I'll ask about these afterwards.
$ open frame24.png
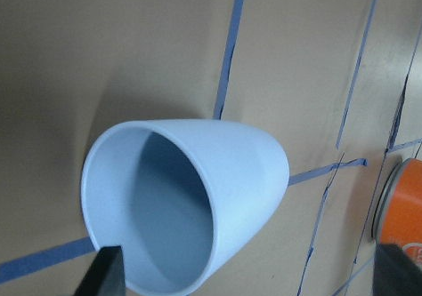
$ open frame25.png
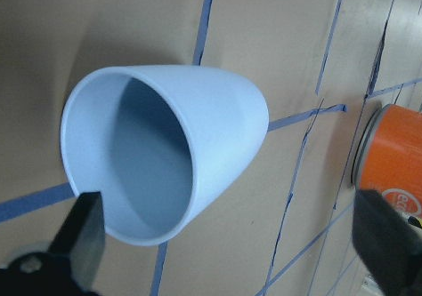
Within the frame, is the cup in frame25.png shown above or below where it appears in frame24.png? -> above
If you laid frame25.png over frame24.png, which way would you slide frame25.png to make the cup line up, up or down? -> down
